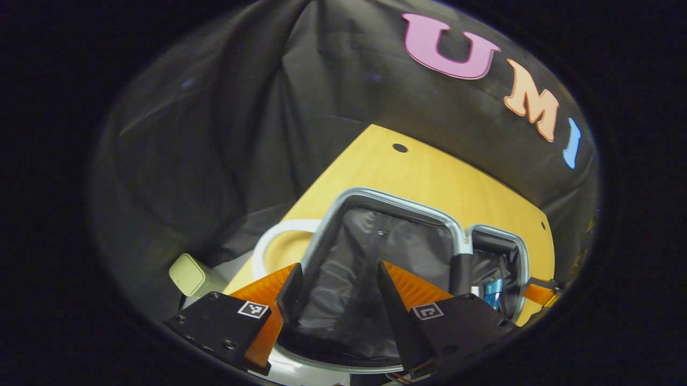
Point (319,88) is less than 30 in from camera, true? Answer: yes
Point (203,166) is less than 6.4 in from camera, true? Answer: no
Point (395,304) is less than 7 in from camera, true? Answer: yes
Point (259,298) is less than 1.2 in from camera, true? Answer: no
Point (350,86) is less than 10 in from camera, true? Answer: no
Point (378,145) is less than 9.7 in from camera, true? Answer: no
